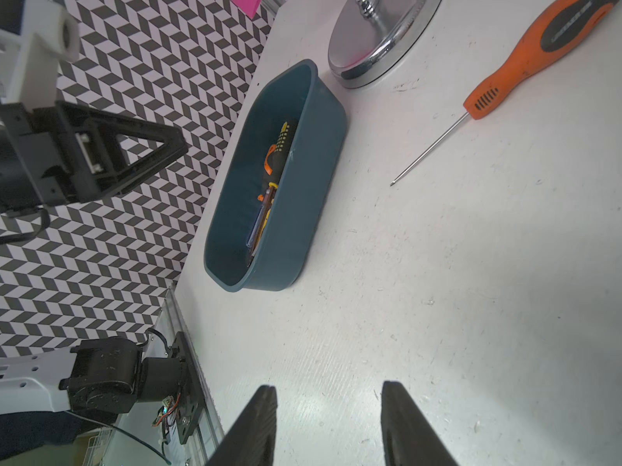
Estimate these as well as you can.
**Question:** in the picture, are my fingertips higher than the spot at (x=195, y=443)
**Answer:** Yes.

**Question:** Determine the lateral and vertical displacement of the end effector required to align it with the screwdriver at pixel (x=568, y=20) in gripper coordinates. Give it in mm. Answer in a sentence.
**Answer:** To center the screwdriver at pixel (x=568, y=20) on the tool axis, the gripper moves 137 millimeters right and 126 millimeters up.

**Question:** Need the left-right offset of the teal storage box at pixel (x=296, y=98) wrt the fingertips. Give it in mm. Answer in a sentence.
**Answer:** Compared with the fingertips, the teal storage box at pixel (x=296, y=98) sits off to the side by 20 millimeters left.

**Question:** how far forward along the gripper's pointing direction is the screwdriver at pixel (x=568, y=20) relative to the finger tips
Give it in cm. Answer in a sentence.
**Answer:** The approach depth from the fingertips to the screwdriver at pixel (x=568, y=20) is about 11.5 centimeters.

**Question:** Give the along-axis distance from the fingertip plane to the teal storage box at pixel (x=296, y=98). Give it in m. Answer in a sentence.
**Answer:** Depth-wise, along the approach, the teal storage box at pixel (x=296, y=98) lies in front of the fingers by 0.309 meters.

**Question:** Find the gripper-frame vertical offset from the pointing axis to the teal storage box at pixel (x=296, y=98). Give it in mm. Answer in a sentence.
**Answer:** In the gripper frame, the vertical correction needed to align with the teal storage box at pixel (x=296, y=98) is 94 millimeters up.

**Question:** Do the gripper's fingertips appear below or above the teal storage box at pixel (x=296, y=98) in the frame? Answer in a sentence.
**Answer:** The gripper's fingertips appear below the teal storage box at pixel (x=296, y=98) in the frame.

